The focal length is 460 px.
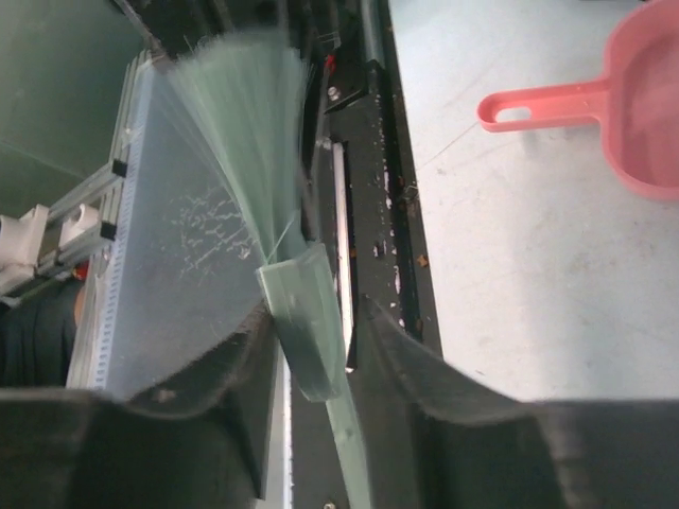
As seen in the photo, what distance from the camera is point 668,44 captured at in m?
0.31

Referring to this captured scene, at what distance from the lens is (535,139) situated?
1.147 ft

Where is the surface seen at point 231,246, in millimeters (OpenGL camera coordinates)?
(-126, 9, -531)

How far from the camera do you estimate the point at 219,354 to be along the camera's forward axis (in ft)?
0.31

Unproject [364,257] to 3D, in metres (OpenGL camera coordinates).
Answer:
(0.022, -0.002, -0.411)

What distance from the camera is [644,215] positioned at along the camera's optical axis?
0.29 m

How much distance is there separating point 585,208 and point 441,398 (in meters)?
0.28

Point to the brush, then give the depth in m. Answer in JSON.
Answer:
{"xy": [299, 318], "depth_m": 0.135}

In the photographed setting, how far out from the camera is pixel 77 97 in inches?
57.28

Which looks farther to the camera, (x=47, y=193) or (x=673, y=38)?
(x=47, y=193)

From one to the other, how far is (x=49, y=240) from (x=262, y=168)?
91.8cm

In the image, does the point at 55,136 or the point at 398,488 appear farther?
the point at 55,136

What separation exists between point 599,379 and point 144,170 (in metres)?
0.70

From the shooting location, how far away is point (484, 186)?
364 mm

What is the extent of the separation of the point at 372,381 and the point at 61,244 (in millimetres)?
873

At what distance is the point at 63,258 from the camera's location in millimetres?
800

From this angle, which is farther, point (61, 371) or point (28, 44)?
point (28, 44)

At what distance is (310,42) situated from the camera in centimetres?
16.7
